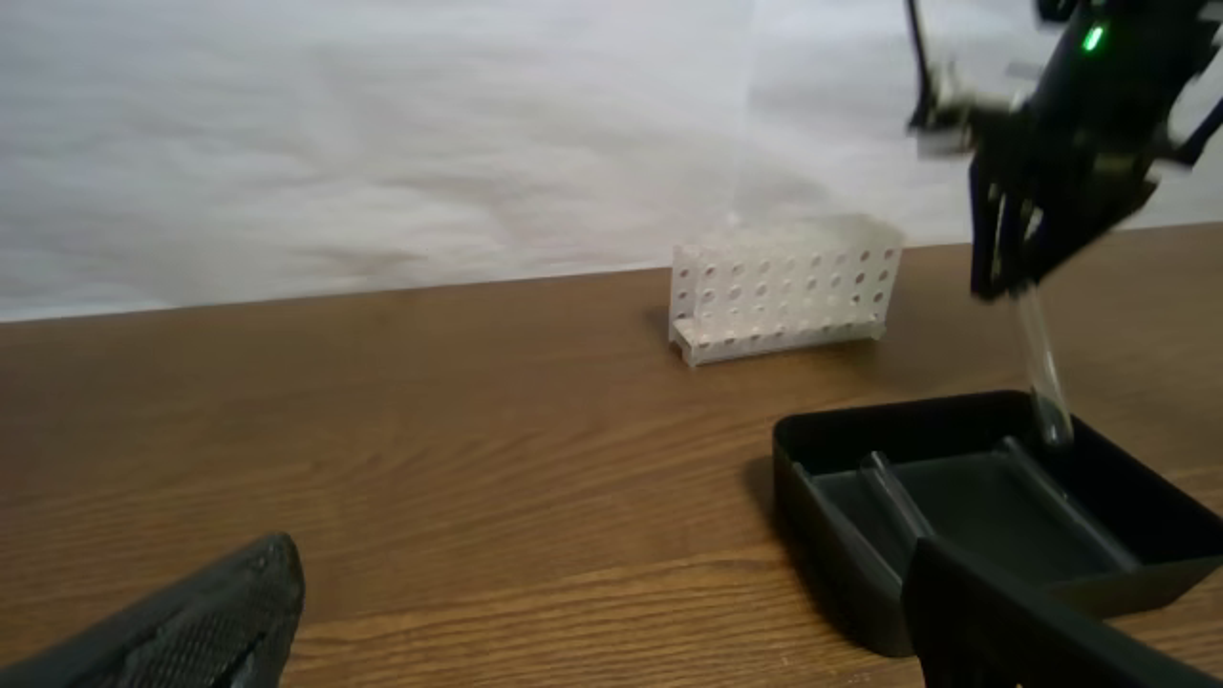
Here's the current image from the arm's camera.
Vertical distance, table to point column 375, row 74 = 19.9 cm.
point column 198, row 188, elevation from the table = 11.1 cm.
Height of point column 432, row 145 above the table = 13.8 cm.
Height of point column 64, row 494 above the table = 0.0 cm.
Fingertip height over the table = 17.7 cm.
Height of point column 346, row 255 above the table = 4.0 cm.
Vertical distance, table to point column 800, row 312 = 3.3 cm.
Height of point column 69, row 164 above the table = 13.6 cm.
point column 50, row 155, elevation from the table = 14.4 cm.
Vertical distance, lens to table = 25.6 cm.
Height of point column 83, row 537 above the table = 0.0 cm.
